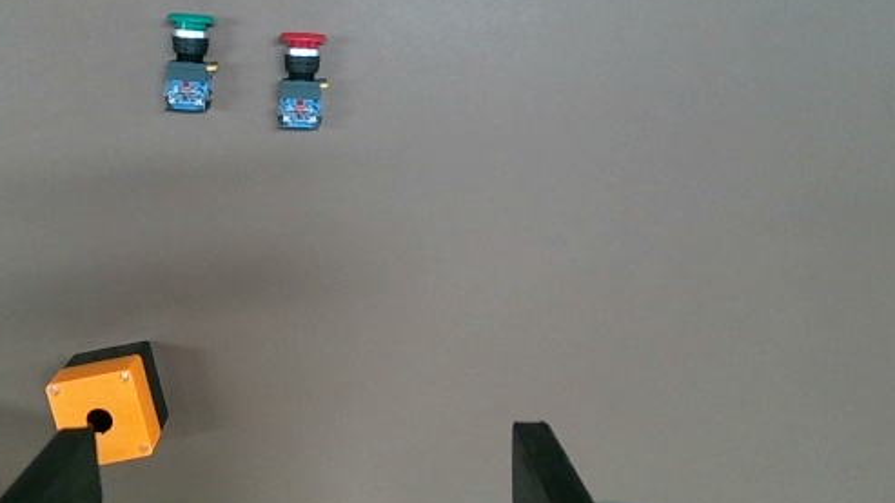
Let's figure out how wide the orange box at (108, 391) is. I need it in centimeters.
Around 8.7 centimeters, I'd say.
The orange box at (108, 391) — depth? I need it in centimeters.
Around 57.5 centimeters.
